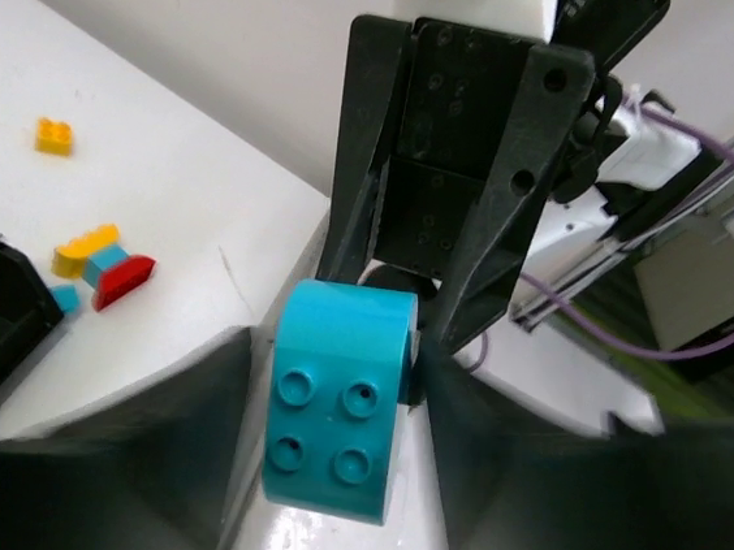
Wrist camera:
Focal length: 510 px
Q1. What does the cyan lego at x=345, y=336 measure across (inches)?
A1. Probably around 1.2 in.

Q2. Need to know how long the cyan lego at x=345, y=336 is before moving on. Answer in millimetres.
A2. Approximately 56 mm.

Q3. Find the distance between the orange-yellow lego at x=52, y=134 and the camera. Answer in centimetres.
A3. Close to 53.2 cm.

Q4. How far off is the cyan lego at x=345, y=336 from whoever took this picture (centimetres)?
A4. Roughly 12.4 cm.

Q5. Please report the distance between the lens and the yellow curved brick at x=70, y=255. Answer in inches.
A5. Around 17.5 in.

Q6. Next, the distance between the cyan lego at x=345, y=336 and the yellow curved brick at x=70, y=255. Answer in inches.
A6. Best guess: 16.0 in.

